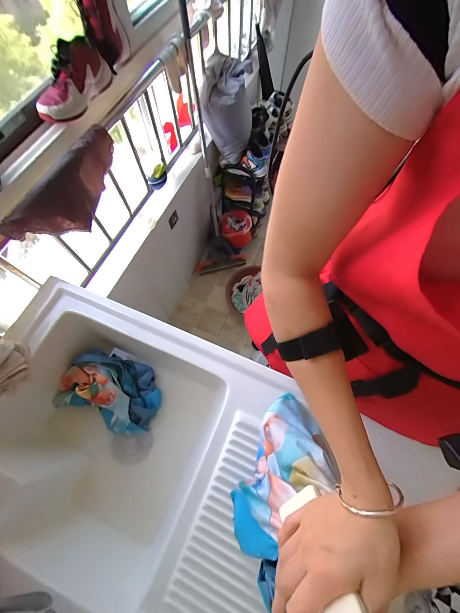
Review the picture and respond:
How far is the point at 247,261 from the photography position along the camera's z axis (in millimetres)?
1779

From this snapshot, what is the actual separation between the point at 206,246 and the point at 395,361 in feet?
4.552

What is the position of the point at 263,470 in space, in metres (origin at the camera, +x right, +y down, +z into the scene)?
(0.053, 0.258, 0.415)

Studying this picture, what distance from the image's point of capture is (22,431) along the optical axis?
626 mm

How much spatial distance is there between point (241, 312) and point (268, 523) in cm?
127.5

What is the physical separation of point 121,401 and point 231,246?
122.0 centimetres

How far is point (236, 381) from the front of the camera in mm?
582

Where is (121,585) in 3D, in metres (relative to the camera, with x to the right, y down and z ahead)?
(-0.204, 0.527, 0.497)

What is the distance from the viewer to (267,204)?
5.799 ft

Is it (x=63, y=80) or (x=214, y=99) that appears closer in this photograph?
(x=63, y=80)

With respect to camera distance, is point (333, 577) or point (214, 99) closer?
point (333, 577)

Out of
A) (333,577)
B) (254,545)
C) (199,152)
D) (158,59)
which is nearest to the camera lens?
(333,577)

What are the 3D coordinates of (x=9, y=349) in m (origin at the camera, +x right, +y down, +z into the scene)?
(-0.471, 0.092, 0.563)

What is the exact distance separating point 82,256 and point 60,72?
560mm

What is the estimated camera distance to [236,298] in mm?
1597

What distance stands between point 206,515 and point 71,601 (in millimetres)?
264

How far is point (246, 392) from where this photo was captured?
582 mm

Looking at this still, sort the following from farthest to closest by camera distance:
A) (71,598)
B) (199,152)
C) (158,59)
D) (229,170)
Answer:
(229,170)
(199,152)
(158,59)
(71,598)

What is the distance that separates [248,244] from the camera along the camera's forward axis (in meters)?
1.760

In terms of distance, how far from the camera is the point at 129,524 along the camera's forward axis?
608 mm

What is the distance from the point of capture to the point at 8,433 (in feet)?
1.967

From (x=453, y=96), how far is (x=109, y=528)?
2.779ft

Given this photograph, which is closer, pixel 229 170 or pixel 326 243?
pixel 326 243
